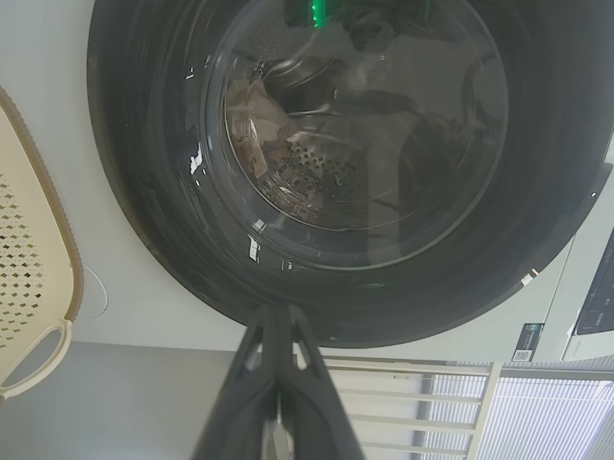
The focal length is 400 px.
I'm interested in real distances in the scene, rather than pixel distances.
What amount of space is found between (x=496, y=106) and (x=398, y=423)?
156.9 cm

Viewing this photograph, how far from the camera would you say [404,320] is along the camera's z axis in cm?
43.1

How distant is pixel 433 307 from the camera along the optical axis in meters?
0.42

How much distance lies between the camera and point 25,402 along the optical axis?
0.52 meters

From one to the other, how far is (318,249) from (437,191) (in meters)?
0.15

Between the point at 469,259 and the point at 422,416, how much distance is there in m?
1.47

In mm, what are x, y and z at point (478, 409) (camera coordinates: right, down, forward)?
(674, 704, 1549)

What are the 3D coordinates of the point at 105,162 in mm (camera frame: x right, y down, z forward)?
(-197, -66, 382)

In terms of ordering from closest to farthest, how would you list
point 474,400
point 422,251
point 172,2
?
point 172,2
point 422,251
point 474,400

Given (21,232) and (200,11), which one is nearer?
(200,11)

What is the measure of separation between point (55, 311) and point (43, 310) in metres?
0.01

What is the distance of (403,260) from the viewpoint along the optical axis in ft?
1.41

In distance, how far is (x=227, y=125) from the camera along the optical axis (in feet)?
1.37

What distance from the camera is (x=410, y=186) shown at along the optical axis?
42.2cm

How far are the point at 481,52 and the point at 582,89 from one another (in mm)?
85

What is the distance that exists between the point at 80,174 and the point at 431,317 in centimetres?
41.6

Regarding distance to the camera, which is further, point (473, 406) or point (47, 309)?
point (473, 406)

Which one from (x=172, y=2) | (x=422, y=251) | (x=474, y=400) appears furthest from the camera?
(x=474, y=400)

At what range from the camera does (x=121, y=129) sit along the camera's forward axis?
0.37 metres

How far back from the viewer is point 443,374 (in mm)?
1515

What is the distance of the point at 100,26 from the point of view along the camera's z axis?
32.8 centimetres

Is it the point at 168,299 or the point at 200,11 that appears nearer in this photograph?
the point at 200,11

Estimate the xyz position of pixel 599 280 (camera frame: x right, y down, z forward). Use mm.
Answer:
(319, 55, 437)
